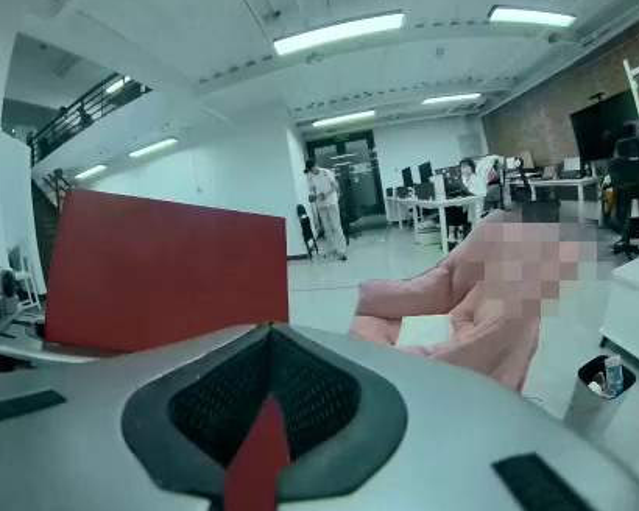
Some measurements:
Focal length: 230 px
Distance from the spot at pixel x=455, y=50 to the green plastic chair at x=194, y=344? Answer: There isn't a green plastic chair in this view.
Could you work out the distance between the spot at pixel x=440, y=251 and the spot at pixel x=338, y=128? Answer: About 3.29 m
Is there a chair in view? (Y/N) Answer: Y
